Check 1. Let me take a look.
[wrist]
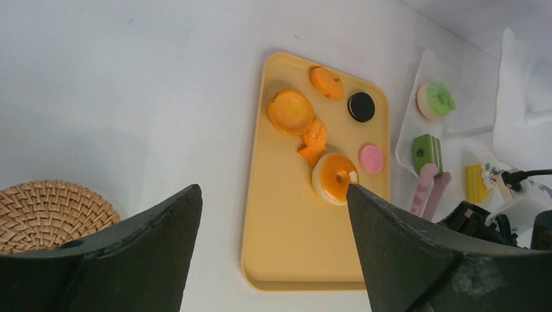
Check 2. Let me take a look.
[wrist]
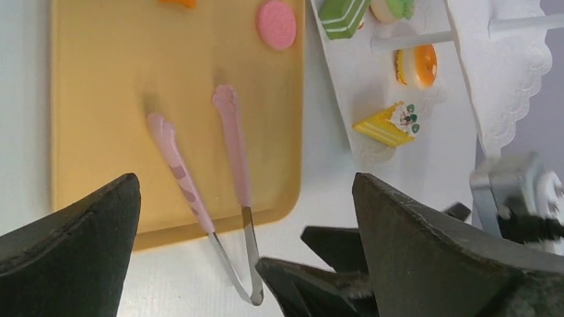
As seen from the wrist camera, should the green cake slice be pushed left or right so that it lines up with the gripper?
left
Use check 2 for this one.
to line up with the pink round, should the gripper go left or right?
right
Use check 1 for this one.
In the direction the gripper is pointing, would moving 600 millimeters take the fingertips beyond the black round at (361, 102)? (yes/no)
yes
